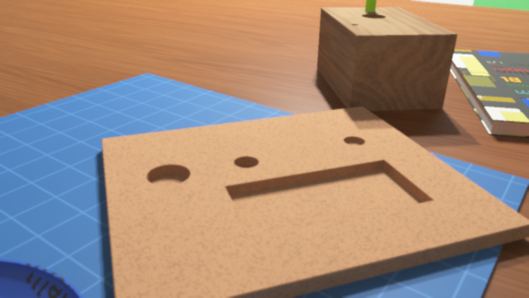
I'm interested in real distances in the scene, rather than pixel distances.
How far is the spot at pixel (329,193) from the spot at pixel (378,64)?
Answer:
0.155 meters
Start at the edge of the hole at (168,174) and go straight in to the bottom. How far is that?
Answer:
0.007 meters
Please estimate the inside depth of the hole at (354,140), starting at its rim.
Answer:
0.004 meters
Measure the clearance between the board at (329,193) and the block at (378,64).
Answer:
0.015 meters
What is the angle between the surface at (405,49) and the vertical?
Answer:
0 degrees
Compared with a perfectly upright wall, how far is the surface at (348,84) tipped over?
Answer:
1 degree
